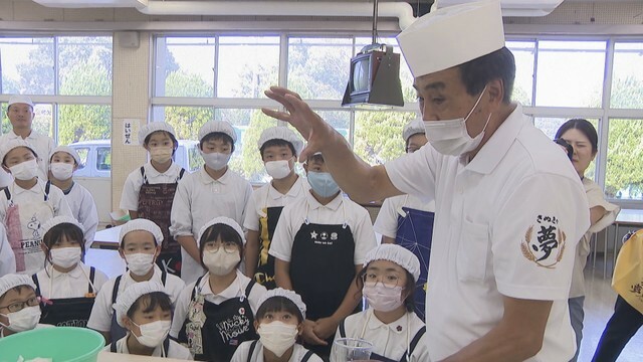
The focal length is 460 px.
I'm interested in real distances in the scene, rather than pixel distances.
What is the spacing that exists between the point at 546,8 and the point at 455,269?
537 cm

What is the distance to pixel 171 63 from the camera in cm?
746

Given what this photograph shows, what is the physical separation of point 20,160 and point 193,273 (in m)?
1.26

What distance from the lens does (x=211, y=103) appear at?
7.31m

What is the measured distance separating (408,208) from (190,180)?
1298mm

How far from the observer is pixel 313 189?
2375mm

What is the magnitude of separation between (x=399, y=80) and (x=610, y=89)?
506 centimetres

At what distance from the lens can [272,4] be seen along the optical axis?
6.30 meters

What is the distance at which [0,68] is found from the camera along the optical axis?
7.73 m

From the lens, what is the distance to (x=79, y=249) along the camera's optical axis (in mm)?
2367

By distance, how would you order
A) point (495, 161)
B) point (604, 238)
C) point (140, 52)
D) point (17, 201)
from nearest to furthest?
1. point (495, 161)
2. point (17, 201)
3. point (604, 238)
4. point (140, 52)

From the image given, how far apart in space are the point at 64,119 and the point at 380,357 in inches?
297

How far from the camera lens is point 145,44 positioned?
725cm

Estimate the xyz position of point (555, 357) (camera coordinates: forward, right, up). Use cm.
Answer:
(97, 49, -37)

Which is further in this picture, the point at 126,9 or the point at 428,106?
the point at 126,9

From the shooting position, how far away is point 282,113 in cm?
127

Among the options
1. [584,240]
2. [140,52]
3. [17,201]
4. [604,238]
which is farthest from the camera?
[140,52]

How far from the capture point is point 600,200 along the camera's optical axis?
215cm

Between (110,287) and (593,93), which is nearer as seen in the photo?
(110,287)

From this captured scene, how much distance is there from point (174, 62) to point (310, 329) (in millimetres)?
6348

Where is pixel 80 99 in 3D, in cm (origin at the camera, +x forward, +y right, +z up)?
(750, -392, 133)

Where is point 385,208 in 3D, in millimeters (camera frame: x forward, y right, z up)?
(2447, 339, -147)

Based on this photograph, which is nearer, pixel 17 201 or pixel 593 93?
pixel 17 201
